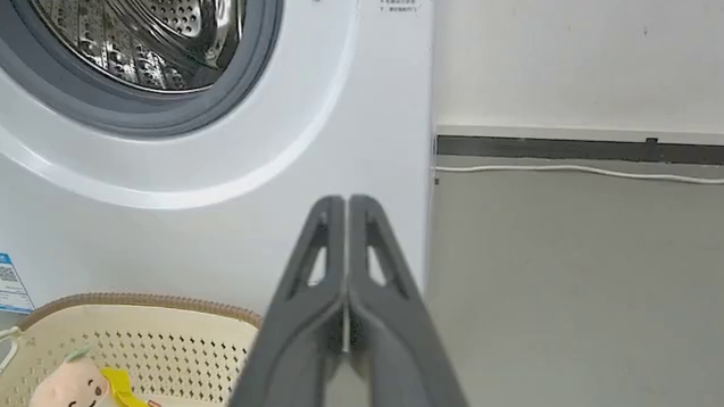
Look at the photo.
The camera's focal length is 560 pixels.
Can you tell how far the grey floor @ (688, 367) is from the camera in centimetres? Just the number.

70.3

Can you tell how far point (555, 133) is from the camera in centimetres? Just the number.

106.0

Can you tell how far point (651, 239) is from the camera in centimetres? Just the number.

90.2

